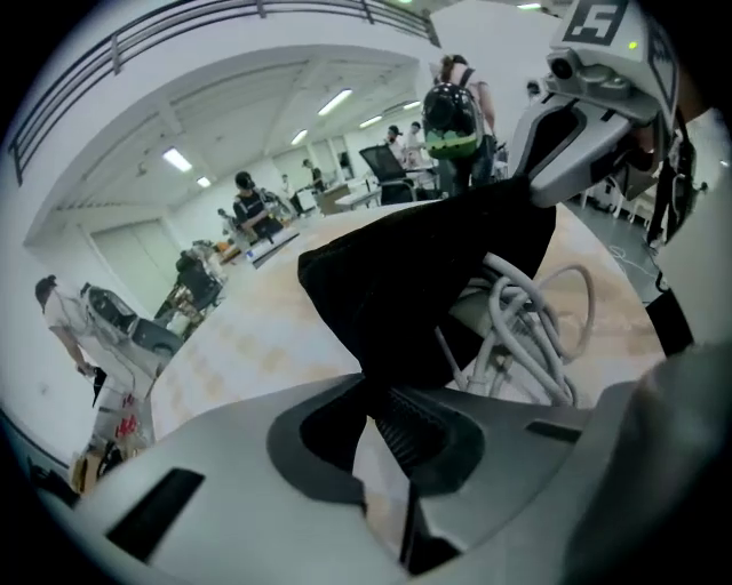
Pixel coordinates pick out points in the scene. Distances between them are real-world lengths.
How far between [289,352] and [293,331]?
0.097 feet

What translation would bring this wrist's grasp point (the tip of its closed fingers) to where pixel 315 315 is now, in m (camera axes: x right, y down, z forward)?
(-0.075, -0.020, 0.099)

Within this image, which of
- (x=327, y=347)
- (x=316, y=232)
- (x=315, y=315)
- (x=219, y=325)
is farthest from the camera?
(x=316, y=232)

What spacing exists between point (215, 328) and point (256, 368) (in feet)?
0.598

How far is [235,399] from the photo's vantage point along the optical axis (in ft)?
0.467

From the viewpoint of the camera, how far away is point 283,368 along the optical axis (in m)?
0.161

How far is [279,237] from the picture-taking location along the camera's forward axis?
1706mm

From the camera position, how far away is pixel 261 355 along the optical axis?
18.2cm

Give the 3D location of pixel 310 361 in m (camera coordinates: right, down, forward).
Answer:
(-0.058, 0.072, 0.160)

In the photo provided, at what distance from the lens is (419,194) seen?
1390 mm

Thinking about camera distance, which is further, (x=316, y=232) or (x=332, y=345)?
(x=316, y=232)

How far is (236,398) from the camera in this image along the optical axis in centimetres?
14.4

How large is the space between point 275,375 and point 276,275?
236 mm

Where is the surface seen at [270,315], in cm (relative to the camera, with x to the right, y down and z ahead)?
(-14.7, 4.0, 23.7)

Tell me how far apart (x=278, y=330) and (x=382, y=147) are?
6.441 ft

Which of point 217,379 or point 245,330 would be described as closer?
point 217,379

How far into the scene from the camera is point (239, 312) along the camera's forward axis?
27.2cm

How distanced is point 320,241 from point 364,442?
0.399 m

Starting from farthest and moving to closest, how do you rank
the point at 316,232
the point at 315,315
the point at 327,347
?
1. the point at 316,232
2. the point at 315,315
3. the point at 327,347

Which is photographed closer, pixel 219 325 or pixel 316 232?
pixel 219 325

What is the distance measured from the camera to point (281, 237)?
168.4cm

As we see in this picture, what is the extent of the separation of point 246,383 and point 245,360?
0.036 meters

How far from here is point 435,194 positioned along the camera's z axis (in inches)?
57.85

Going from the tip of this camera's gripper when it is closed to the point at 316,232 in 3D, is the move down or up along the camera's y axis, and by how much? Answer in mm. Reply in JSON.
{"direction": "up", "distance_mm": 218}

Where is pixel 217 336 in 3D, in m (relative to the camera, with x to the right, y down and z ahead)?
(-0.260, 0.081, 0.237)

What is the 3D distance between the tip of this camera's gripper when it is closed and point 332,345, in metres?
0.073
